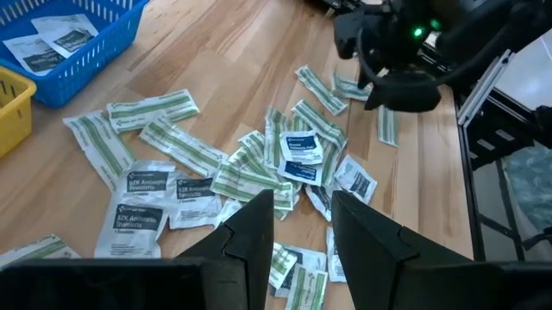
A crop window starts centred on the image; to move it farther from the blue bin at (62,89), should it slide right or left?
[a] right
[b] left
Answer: a
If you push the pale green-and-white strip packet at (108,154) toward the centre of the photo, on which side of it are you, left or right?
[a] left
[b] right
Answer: a
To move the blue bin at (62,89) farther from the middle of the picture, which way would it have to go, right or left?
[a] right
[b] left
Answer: b
